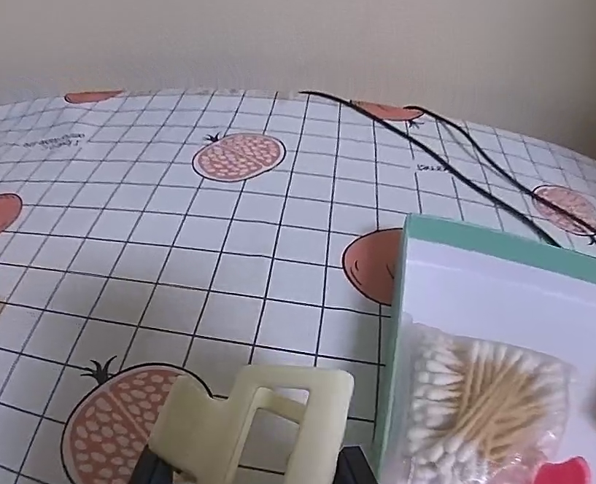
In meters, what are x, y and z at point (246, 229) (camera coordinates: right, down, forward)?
(-0.030, -0.007, 0.264)

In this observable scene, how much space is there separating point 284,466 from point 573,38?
45.8cm

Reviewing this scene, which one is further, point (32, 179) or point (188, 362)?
point (32, 179)

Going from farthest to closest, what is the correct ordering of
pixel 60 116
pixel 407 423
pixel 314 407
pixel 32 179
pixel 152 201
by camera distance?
pixel 60 116 → pixel 32 179 → pixel 152 201 → pixel 407 423 → pixel 314 407

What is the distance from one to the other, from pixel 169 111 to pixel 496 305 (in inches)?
12.29

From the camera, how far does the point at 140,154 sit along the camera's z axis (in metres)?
0.329

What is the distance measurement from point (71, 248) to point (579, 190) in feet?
1.307

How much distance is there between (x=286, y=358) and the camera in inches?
7.83

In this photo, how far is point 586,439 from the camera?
0.167m

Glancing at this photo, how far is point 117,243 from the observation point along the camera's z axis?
25.3cm

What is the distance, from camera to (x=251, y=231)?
264 mm

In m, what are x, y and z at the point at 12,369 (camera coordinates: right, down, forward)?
(-0.141, 0.058, 0.183)

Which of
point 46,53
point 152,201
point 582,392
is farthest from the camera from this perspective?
point 46,53

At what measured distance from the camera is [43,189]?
29.8 cm

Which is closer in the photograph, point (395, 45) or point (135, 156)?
point (135, 156)

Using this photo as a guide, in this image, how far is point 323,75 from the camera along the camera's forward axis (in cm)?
43.6

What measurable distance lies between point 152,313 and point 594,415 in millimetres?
231

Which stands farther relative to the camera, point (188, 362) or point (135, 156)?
point (135, 156)

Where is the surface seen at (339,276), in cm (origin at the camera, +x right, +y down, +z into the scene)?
(2.2, 1.8, 24.0)

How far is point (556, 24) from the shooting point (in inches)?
13.84

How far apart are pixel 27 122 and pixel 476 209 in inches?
16.34

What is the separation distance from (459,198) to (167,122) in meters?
0.243

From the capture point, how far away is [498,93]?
1.356 ft
